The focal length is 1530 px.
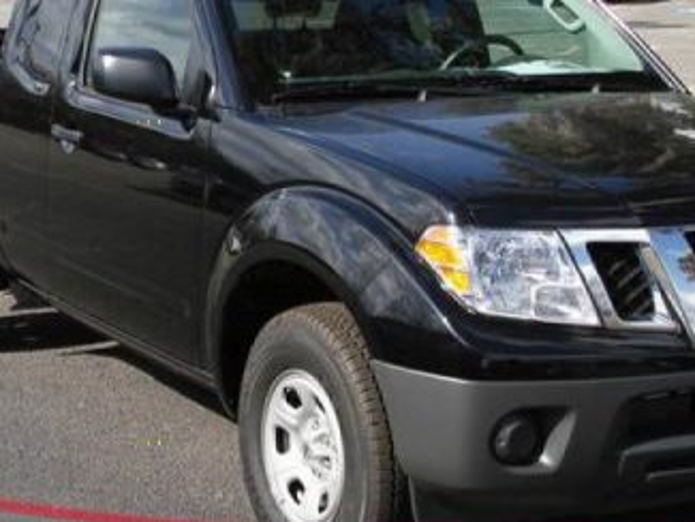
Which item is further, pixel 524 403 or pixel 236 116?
pixel 236 116

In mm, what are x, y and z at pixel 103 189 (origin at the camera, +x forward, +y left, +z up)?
(5155, 820, 242)

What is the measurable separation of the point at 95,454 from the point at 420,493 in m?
1.85

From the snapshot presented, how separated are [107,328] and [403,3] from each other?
5.01 ft

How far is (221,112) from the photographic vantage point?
4.64 m

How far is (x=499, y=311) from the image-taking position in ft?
12.3

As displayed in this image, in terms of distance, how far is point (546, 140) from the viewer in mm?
4296

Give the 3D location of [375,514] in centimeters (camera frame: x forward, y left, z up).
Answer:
(395, -7, -65)

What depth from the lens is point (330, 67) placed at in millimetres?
4832

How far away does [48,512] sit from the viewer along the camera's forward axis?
4879mm

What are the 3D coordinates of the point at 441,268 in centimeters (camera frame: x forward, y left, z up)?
(380, -23, -2)

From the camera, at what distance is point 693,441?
3762 mm

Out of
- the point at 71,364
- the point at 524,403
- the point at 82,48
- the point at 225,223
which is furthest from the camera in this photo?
the point at 71,364

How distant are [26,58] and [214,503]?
1898 mm

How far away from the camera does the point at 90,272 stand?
17.5 feet

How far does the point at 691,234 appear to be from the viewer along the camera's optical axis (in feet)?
12.5

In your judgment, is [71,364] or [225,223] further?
[71,364]

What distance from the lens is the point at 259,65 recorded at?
473cm

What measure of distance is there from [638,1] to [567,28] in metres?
27.9

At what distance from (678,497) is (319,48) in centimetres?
187

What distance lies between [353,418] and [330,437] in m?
0.22

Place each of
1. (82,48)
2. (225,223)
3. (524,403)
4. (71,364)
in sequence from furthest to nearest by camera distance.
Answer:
1. (71,364)
2. (82,48)
3. (225,223)
4. (524,403)

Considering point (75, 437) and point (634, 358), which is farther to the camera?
point (75, 437)
